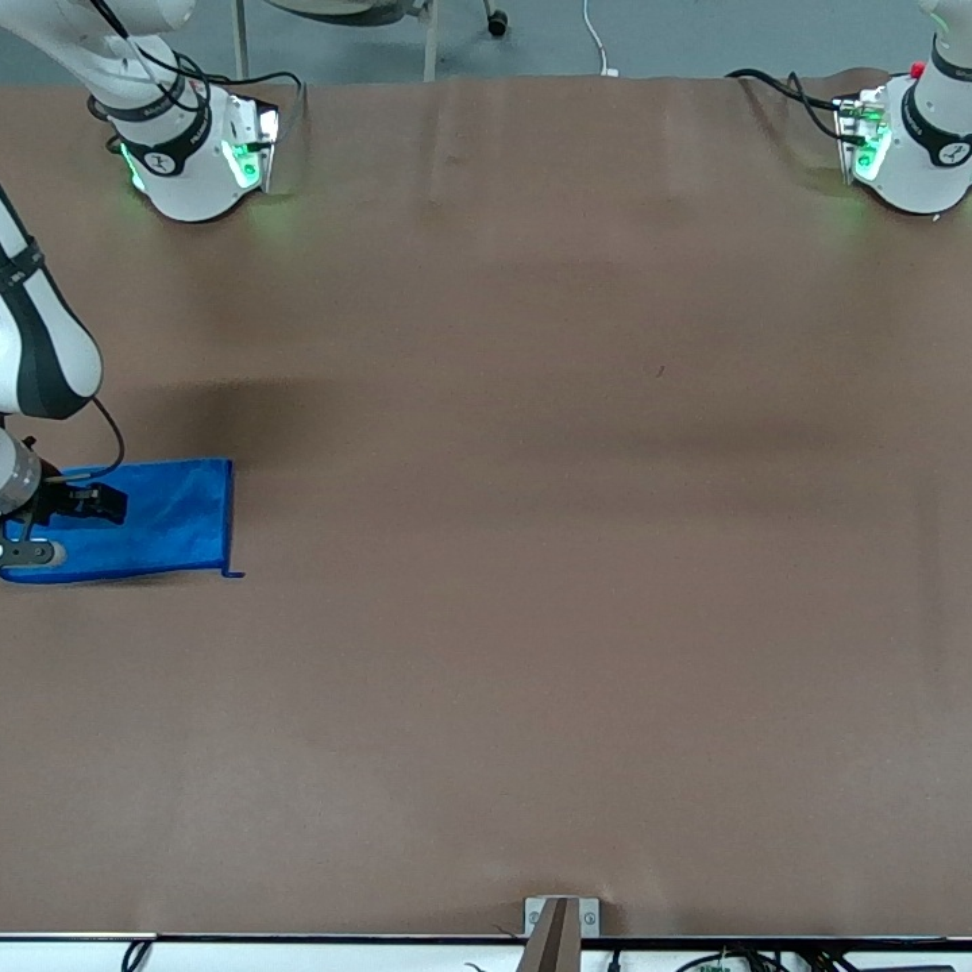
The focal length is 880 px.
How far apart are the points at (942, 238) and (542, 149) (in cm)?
60.3
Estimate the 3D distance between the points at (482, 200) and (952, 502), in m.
0.779
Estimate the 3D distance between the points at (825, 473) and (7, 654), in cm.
105.1
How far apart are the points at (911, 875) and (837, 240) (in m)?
0.839
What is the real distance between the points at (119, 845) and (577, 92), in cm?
120.4
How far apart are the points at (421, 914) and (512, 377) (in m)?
0.670
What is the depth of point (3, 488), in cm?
88.5
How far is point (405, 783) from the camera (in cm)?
102.4
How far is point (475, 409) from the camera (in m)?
1.189
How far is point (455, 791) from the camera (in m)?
1.016
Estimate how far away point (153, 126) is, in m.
1.141
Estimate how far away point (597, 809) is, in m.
1.009
